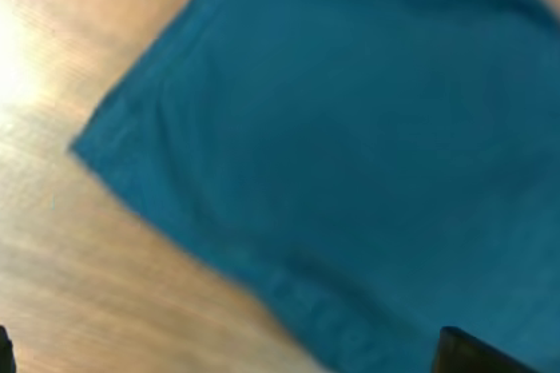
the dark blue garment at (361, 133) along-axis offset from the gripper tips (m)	0.20
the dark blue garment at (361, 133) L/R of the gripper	right
